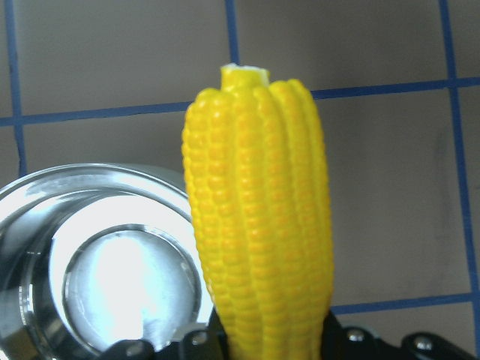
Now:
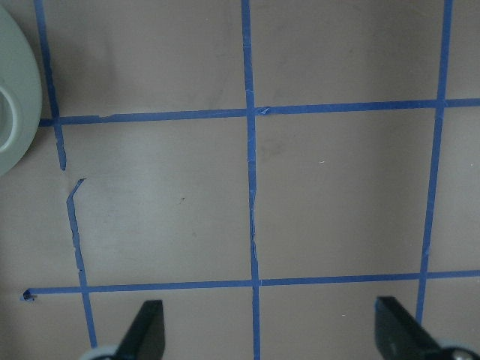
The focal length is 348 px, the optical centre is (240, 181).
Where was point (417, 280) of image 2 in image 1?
out of view
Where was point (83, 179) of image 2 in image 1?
out of view
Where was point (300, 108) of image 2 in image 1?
out of view
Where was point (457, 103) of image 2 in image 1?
out of view
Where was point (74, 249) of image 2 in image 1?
out of view
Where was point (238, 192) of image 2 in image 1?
out of view
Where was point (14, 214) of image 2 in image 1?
out of view
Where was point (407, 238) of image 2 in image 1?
out of view
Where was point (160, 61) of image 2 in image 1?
[375, 246]
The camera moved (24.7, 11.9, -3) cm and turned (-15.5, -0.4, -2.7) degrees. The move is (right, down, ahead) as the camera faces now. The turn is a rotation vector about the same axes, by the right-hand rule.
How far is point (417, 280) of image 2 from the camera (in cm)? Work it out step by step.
Same point in image 1: out of view, so can't triangulate
Depth by eye ≈ 49.8 cm
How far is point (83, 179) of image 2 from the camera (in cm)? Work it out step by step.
Same point in image 1: out of view, so can't triangulate
Depth by eye ≈ 45.8 cm
